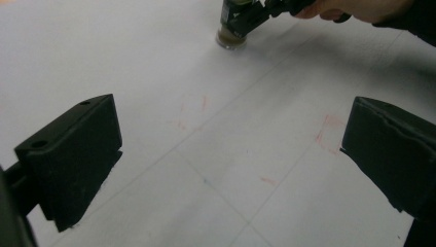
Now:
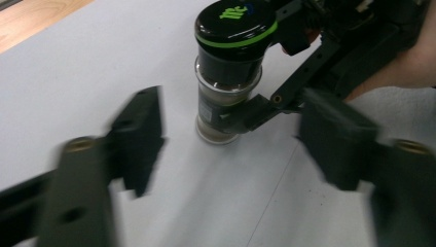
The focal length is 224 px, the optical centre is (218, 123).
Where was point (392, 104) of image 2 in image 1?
[360, 55]
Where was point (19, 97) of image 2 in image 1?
[105, 0]
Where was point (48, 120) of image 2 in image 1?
[122, 15]
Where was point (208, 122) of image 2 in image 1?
[225, 23]
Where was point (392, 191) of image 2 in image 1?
on the gripper
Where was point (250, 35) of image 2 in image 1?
moved
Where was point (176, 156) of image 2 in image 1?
[199, 49]
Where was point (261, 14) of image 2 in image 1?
moved
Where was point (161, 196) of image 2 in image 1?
[186, 65]
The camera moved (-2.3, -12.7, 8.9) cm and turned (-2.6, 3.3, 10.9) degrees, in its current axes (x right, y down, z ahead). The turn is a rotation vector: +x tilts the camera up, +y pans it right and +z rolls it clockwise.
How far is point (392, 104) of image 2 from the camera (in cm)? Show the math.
In image 1: (360, 55)
Lens distortion: small
Without the rotation = (360, 55) rotated by (2.6, -3.3, -10.9) degrees = (329, 22)
Disparity in y = 22 - 104 = -82 px
Pixels from centre = 22 - 123 = -101 px
Depth = (focal length × move down - pixels from centre × move ahead) / disparity = (224 × (-12.7) - (-101) × 8.9) / (-82) = (-2844.8 - (-898.9)) / (-82) = -1945.9 / (-82) = 23.7 cm
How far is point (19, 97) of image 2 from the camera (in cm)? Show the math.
In image 1: (105, 0)
Lens distortion: small
Without the rotation = (105, 0) rotated by (2.6, -3.3, -10.9) degrees = (61, 8)
Disparity in y = 8 - 97 = -89 px
Pixels from centre = 8 - 123 = -115 px
Depth = (focal length × move down - pixels from centre × move ahead) / disparity = (224 × (-12.7) - (-115) × 8.9) / (-89) = (-2844.8 - (-1023.5)) / (-89) = -1821.3 / (-89) = 20.5 cm
